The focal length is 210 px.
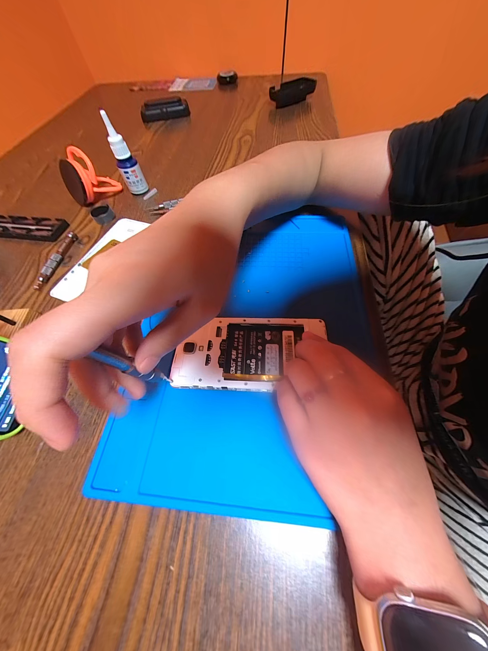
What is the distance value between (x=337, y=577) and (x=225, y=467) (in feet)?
0.297

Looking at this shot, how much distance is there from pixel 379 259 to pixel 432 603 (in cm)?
33.9

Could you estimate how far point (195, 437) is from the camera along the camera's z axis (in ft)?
0.559

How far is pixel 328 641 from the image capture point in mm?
115

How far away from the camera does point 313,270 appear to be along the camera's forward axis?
0.790ft

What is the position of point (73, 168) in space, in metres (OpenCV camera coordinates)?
(-0.246, -0.227, 0.299)

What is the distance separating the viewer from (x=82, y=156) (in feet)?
0.966

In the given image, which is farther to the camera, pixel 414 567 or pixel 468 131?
pixel 468 131

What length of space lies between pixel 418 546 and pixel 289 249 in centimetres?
26.0

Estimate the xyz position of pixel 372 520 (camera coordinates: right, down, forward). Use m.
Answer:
(0.067, 0.101, 0.108)

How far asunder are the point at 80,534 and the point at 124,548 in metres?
0.034

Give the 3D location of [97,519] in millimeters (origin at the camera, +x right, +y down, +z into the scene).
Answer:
(-104, 138, 147)

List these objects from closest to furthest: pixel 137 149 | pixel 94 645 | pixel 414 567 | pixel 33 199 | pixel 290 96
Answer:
1. pixel 414 567
2. pixel 94 645
3. pixel 33 199
4. pixel 137 149
5. pixel 290 96

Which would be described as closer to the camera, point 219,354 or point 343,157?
point 219,354

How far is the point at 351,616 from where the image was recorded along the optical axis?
119mm

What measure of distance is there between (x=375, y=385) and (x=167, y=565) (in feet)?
0.574

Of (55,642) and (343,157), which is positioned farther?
(343,157)

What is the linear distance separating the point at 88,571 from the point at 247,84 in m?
0.912

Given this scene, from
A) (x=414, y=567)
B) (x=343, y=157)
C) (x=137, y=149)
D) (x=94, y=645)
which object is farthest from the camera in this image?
(x=137, y=149)

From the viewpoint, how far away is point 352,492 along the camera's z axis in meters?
0.111

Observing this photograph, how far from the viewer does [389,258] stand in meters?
0.310

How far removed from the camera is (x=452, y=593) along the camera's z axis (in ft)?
0.308

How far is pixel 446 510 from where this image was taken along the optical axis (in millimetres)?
316
